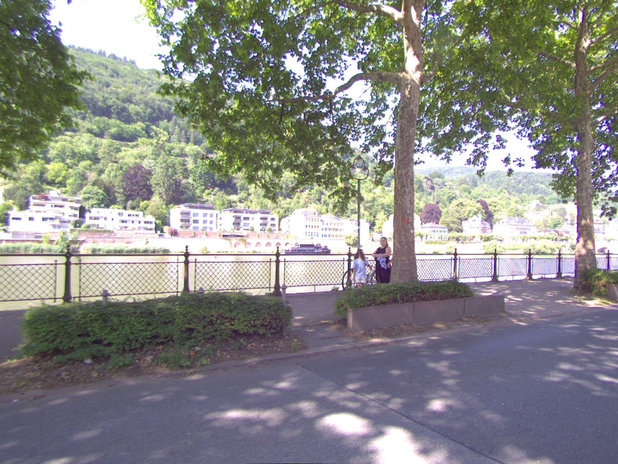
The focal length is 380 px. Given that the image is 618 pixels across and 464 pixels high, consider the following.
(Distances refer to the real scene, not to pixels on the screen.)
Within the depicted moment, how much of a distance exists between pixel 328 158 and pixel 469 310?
8.00 m

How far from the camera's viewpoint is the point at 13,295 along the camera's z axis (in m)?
7.35

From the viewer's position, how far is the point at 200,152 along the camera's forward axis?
11.3 meters

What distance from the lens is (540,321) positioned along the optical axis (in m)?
8.17

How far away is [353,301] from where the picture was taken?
6816mm

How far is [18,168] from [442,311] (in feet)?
36.0

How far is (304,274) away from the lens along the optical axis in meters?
11.0

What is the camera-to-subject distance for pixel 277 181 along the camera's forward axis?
15932 millimetres

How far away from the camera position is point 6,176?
31.6 feet

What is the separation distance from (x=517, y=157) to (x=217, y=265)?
15.8 m

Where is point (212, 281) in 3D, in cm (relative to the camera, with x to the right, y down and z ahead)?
(-244, 120, 947)

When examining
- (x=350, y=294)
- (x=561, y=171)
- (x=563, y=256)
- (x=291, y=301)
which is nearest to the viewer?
(x=350, y=294)

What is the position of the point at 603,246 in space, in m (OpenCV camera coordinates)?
(15.91, 0.76, 21.11)

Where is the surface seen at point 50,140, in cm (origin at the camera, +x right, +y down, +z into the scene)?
(-797, -272, 1149)

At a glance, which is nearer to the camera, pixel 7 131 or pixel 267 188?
pixel 7 131

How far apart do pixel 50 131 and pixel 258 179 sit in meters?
7.37

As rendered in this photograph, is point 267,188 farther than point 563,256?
No

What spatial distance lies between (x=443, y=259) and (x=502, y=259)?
147 inches

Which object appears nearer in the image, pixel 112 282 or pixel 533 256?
pixel 112 282

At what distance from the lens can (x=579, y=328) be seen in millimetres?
7423

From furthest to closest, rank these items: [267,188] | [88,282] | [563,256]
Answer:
[563,256] → [267,188] → [88,282]

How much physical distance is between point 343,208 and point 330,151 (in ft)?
6.84

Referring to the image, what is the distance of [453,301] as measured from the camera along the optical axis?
8.11 meters
